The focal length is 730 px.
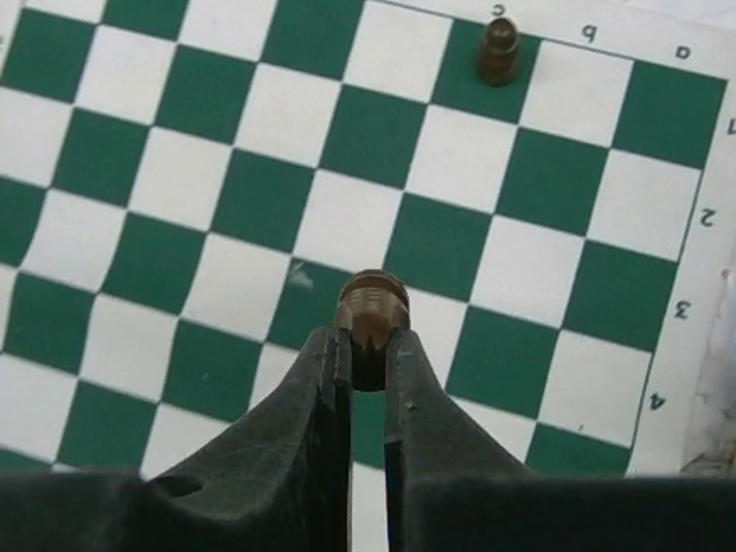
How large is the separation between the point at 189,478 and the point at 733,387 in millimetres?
254

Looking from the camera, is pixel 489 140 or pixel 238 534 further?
pixel 489 140

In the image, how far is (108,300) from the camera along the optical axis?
311 millimetres

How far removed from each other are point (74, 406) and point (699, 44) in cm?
29.4

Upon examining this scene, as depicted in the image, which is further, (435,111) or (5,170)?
(5,170)

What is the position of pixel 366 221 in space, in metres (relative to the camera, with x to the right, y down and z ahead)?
(0.000, -0.022, 0.297)

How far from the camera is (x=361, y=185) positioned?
0.298 metres

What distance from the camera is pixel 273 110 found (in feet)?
0.999

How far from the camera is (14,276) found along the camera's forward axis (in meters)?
0.318

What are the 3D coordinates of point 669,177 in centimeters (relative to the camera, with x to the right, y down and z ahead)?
(11.8, -3.9, 28.0)

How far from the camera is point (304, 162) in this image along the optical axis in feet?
0.990

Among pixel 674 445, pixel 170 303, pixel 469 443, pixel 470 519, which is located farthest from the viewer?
pixel 170 303

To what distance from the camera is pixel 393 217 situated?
29.5 centimetres

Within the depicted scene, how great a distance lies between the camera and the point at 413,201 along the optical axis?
295 mm

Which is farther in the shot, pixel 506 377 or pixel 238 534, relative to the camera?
pixel 506 377

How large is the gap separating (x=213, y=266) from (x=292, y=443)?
0.225 metres

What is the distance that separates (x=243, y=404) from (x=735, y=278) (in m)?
0.200

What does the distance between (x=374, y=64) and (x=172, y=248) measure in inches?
4.46

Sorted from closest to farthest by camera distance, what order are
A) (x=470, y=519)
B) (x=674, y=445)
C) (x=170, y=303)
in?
(x=470, y=519) < (x=674, y=445) < (x=170, y=303)

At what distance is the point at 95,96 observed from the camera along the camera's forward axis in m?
0.316

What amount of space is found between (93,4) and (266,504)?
0.309 meters

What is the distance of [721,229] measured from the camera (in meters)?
0.277

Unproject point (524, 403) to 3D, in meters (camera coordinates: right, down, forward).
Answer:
(0.061, 0.050, 0.285)
